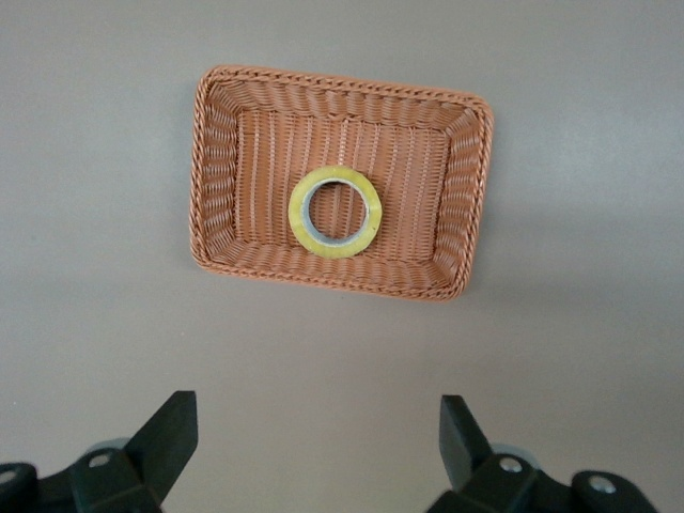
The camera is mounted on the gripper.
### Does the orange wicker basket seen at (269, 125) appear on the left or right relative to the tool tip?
Left

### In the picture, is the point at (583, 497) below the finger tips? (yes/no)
Yes

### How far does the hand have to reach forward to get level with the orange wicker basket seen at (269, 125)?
Approximately 0.390 meters

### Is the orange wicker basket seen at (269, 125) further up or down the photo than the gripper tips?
Up

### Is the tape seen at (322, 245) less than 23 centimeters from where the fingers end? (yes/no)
No

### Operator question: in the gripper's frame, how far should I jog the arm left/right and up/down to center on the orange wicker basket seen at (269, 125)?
0.088 meters to the left, 0.204 meters up

